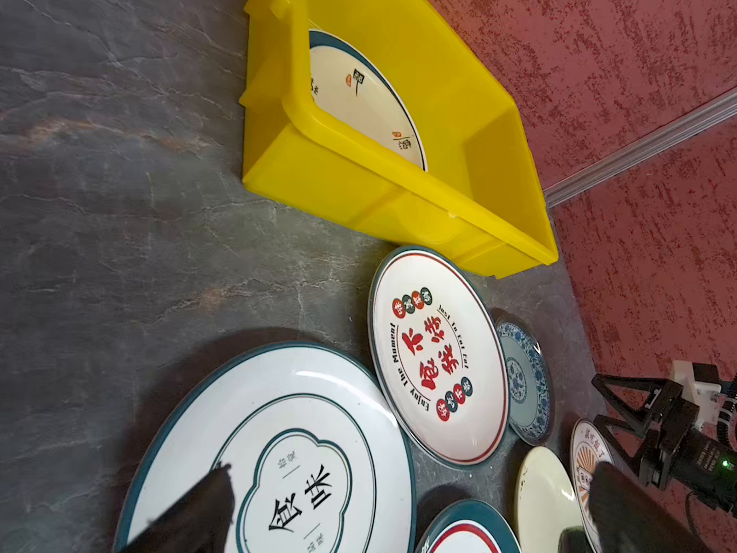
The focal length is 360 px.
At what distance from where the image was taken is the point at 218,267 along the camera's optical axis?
25.1 cm

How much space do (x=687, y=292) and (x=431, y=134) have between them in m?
0.590

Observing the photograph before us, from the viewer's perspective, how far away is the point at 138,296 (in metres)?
0.217

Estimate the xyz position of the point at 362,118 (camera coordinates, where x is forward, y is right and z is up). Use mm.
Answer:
(383, -4, 154)

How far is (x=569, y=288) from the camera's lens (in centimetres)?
72.5

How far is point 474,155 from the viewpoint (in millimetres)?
542

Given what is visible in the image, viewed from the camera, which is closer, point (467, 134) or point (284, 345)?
point (284, 345)

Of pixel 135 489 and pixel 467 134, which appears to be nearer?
pixel 135 489

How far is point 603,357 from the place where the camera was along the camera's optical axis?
2.411 ft

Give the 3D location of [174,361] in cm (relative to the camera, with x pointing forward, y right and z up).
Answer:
(21.7, -10.5, -4.4)

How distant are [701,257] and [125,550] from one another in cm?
89.3

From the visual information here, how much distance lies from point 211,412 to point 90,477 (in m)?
0.052

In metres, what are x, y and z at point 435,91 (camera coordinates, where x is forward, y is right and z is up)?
(0.479, 0.092, 0.231)

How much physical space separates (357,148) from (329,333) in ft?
0.437

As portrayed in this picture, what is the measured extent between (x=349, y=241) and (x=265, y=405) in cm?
15.3

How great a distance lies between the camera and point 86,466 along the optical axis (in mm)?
180

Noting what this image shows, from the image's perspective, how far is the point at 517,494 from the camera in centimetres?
35.9

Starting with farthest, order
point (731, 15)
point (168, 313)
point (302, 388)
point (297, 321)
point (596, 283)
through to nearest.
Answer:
point (596, 283) → point (731, 15) → point (297, 321) → point (302, 388) → point (168, 313)

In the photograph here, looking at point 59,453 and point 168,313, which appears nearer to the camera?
point 59,453

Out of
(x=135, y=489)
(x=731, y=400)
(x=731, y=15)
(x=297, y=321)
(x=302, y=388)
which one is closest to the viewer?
(x=135, y=489)

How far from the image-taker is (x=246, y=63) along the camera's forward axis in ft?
1.065

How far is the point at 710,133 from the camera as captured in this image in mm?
650

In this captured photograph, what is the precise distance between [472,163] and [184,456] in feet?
1.621
